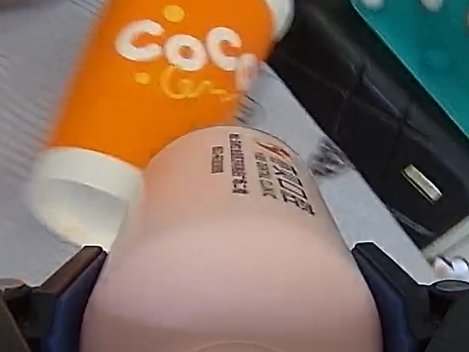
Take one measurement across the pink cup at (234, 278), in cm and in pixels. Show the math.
Real size ≈ 4.5 cm
Edge pixels: (99, 278), (363, 278)
Size in the image = 363 - 99 = 264 px
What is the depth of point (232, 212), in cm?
11.5
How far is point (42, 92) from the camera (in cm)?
29.9
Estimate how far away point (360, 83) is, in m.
0.724
